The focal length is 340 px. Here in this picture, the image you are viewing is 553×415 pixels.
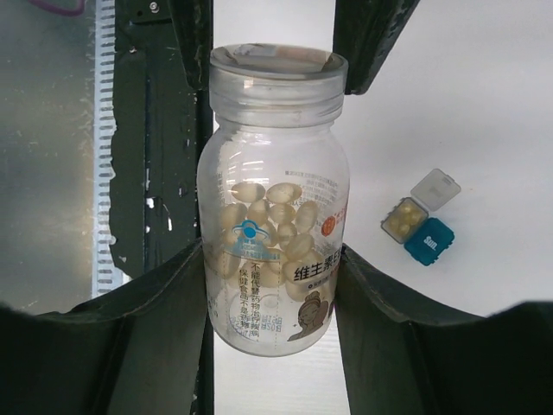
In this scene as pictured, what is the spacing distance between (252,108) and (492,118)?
314mm

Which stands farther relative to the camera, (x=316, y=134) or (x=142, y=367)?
(x=316, y=134)

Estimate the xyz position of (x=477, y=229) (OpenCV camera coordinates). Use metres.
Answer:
(0.187, 0.021, 0.314)

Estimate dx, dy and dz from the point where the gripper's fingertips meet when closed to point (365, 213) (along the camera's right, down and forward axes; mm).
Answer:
(89, -12, 184)

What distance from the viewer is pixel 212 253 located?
11.2cm

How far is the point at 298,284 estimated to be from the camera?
0.11 metres

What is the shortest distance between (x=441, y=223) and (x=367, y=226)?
0.07 metres

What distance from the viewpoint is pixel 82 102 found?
1.294 ft

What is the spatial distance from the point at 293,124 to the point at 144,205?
0.32m

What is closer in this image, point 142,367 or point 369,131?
point 142,367

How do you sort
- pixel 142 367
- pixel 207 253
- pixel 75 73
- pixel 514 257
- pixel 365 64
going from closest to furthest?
pixel 142 367 → pixel 365 64 → pixel 207 253 → pixel 514 257 → pixel 75 73

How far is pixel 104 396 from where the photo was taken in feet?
0.21

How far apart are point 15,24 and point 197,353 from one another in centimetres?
50.3

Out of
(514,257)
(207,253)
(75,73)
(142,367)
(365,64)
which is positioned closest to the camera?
(142,367)

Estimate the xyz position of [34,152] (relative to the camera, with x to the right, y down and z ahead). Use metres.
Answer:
(-0.293, -0.066, 0.404)

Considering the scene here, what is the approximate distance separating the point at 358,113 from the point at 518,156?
15.3 centimetres

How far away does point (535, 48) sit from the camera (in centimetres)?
31.1

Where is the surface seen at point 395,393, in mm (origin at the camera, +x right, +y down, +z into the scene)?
(25, 39, 70)

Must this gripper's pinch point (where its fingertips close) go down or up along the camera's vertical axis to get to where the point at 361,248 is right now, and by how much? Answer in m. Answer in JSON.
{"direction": "down", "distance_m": 0.023}

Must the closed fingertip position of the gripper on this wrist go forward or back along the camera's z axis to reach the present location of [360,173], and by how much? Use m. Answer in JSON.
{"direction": "forward", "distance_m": 0.186}

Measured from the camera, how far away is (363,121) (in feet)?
1.11

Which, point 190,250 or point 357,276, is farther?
point 190,250

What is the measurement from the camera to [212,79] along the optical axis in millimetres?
91

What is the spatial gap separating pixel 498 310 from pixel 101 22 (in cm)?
53.1

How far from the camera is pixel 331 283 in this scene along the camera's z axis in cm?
11.8

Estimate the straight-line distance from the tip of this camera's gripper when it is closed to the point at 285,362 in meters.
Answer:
0.24

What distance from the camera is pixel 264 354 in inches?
4.65
